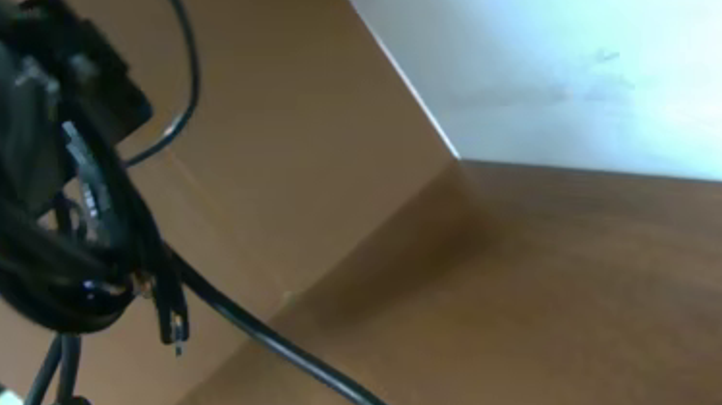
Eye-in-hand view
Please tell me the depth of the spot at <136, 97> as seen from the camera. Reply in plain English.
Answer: The distance from the camera to the spot at <136, 97> is 11.0 in.
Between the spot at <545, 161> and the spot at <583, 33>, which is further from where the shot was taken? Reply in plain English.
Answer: Of the spot at <583, 33> and the spot at <545, 161>, the one sitting further away is the spot at <545, 161>.
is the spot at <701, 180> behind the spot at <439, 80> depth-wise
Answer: no
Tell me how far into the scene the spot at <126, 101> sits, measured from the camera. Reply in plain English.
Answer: The range from the camera to the spot at <126, 101> is 10.9 in.
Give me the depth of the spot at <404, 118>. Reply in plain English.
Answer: Measured from the camera, the spot at <404, 118> is 45.8 in away.
